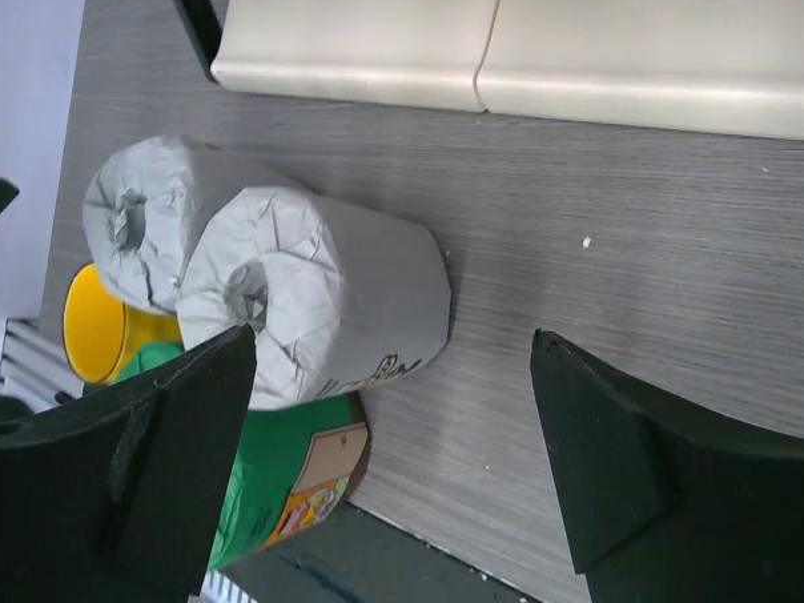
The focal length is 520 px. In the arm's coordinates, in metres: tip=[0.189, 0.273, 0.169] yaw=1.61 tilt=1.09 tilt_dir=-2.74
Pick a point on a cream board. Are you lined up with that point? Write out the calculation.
Cream board: at (384, 33)
Where the gripper would land if it went straight down: (557, 342)
Gap right in the picture ≈ -0.087 m
Gap up in the picture ≈ 0.183 m
Picture right, in the arm's axes = (cos(yaw), sin(yaw)) = (cos(1.61), sin(1.61)) = (-0.039, 0.999)
Picture up, in the arm's axes = (-sin(yaw), cos(yaw)) = (-0.999, -0.039)
Move = gap right × picture right + gap up × picture up = -0.087 × (-0.039, 0.999) + 0.183 × (-0.999, -0.039) = (-0.179, -0.094) m
New position = tip + move = (0.189, 0.273) + (-0.179, -0.094) = (0.010, 0.179) m
Distance to move = √((-0.179)² + (-0.094)²) = 0.202 m
Lined up (within 0.02 m)? 0.202 ≥ 0.02, so no
